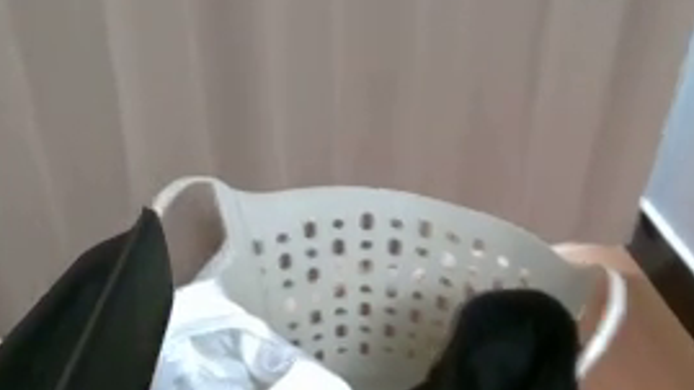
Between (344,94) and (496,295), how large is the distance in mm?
461

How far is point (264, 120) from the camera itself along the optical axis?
3.577 feet

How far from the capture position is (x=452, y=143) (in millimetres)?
1214

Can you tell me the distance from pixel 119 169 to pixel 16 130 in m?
0.131

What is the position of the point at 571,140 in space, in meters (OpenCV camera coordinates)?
(0.337, -0.079, 1.247)

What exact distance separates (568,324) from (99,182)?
0.666 metres

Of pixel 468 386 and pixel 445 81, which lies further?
pixel 445 81

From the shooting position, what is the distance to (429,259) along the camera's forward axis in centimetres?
101.7

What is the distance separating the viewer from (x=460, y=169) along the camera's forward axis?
124.5 cm

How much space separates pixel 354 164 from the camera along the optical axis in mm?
1191

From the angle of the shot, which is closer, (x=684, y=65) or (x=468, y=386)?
(x=468, y=386)

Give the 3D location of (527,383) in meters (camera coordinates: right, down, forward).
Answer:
(0.157, 0.163, 0.705)

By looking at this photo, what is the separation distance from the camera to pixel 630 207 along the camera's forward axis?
4.337 feet

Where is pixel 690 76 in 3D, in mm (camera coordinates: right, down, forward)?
(494, -169, 1192)

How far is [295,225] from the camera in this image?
982mm

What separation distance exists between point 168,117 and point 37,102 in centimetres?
15.8

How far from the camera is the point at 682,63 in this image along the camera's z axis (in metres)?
1.165

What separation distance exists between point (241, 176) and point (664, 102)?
24.10 inches

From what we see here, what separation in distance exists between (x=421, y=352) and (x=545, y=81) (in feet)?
1.353

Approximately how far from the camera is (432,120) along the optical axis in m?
1.178
